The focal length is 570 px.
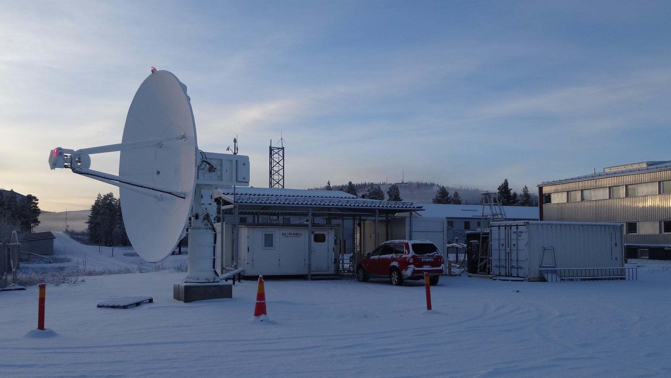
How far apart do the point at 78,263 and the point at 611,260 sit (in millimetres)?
42489

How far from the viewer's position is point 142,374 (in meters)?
6.79

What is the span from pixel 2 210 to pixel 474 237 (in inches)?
2770

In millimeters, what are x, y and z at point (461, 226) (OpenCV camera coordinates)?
(14187, 4217, 64367)

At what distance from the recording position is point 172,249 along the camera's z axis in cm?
1279

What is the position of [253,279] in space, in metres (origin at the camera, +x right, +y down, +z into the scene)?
(-3.25, 3.57, 22.56)

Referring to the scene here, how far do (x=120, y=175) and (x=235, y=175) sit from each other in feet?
10.9

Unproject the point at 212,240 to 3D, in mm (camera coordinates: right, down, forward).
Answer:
(-3114, 1305, 14432)

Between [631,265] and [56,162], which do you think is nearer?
[56,162]

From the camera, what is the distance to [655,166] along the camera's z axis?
40029 mm

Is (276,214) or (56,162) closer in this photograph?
(56,162)

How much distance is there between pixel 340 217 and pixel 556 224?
390 inches

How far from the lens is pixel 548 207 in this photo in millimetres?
47821

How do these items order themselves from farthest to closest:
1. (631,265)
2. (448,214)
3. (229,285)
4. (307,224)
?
(448,214) > (631,265) > (307,224) > (229,285)

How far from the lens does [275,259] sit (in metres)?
22.4

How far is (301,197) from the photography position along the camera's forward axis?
22760 millimetres

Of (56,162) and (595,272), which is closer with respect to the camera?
(56,162)

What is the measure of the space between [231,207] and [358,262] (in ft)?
18.8

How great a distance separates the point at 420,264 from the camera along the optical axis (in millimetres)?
19979

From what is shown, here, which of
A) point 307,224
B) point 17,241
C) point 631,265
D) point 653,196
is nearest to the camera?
point 17,241

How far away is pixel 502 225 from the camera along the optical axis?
23.6 meters

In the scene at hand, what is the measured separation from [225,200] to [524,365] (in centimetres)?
1780

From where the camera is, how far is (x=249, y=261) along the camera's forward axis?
72.0 ft
